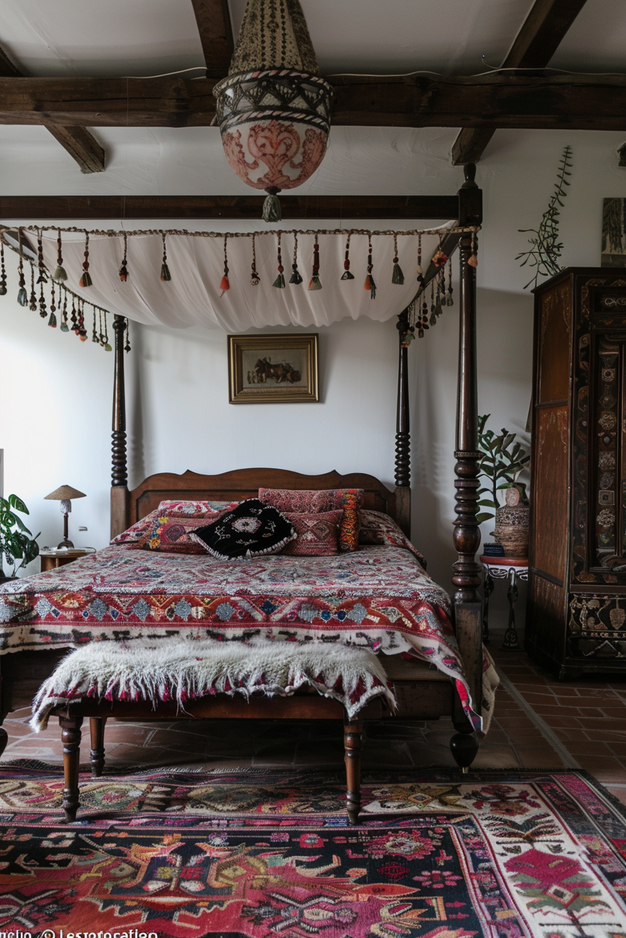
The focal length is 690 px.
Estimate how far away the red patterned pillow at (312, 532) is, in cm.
410.2
